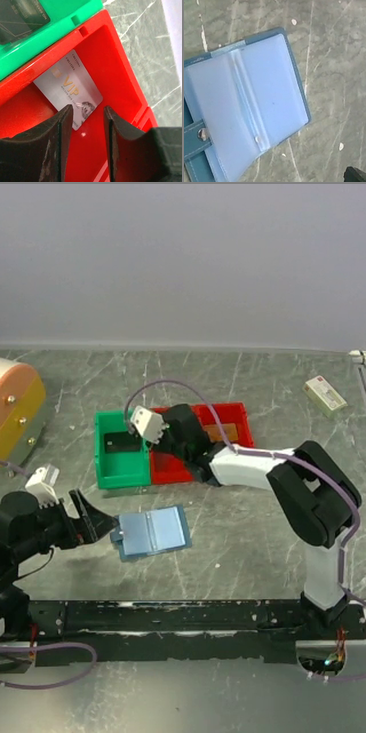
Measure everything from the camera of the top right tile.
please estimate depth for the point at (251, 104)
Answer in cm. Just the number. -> 28.2
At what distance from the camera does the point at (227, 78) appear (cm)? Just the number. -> 25.9
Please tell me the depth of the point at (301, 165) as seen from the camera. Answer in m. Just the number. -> 0.336
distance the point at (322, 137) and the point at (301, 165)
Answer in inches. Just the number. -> 1.9
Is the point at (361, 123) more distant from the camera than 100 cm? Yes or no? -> No
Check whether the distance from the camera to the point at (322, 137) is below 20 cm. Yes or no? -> No
